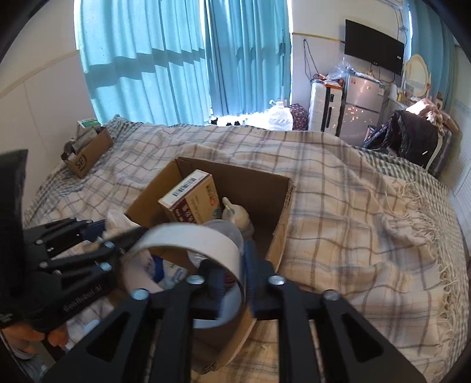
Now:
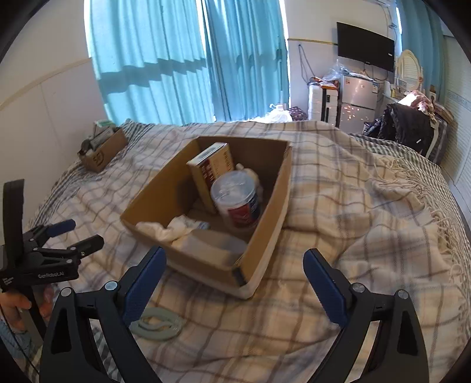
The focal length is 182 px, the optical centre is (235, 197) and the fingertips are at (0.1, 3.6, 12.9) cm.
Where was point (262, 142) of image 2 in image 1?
[256, 174]
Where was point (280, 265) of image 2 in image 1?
[265, 329]
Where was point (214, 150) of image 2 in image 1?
[193, 183]
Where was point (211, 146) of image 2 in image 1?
[191, 176]
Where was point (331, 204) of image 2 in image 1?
[333, 249]
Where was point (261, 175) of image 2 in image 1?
[252, 213]
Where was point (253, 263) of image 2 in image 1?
[230, 353]
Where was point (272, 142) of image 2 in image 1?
[269, 176]
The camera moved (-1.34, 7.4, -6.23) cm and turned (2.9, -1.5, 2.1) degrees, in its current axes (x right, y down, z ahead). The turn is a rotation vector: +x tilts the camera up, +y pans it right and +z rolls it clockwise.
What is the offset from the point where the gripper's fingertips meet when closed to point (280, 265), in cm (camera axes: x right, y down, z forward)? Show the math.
Same point in image 1: (265, 329)
Lens distortion: too large to triangulate
Depth ≈ 23.7 cm
Right of the camera ≈ 6.3 cm
Down from the camera ≈ 9.5 cm
From the fingertips = (right, down, depth) - fingertips = (6.3, 9.5, 23.7) - (0.1, 3.6, 12.9) = (6.2, 5.9, 10.8) cm
Would the fingertips close on that exact spot? no
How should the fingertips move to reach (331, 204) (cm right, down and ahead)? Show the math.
Same point in image 1: (333, 249)
Lens distortion: too large to triangulate
Depth ≈ 29.3 cm
Right of the camera ≈ 17.1 cm
Down from the camera ≈ 1.2 cm
From the fingertips = (right, down, depth) - fingertips = (17.1, 1.2, 29.3) - (0.1, 3.6, 12.9) = (17.0, -2.4, 16.4) cm
Would the fingertips close on that exact spot? no
